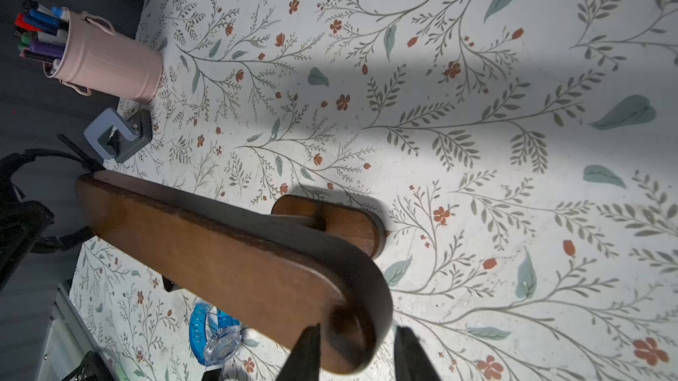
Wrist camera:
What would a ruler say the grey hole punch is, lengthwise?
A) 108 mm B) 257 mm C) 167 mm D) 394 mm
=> A
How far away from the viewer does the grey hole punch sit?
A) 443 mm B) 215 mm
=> A
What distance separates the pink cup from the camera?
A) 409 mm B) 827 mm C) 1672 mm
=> A
